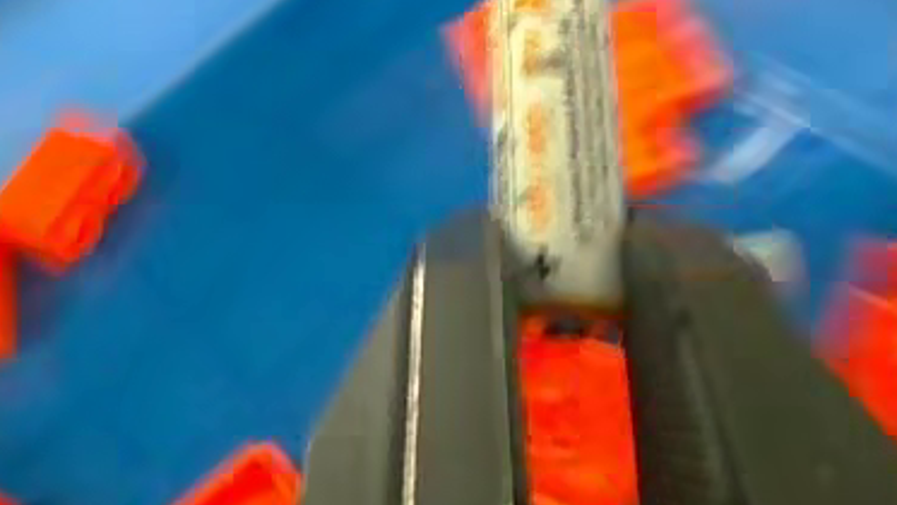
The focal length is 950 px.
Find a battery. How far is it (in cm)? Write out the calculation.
Location: (556, 183)
Edges: (490, 108), (615, 103)
Apparent span = sqrt((615 - 490)**2 + (108 - 103)**2) = 125 px
Physical span ~ 1.3 cm
Distance from the camera = focal length * physical span / apparent span = 950 * 1.3 / 125 = 9.9 cm
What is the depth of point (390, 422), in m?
0.07
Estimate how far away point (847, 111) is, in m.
0.19
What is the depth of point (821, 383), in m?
0.07
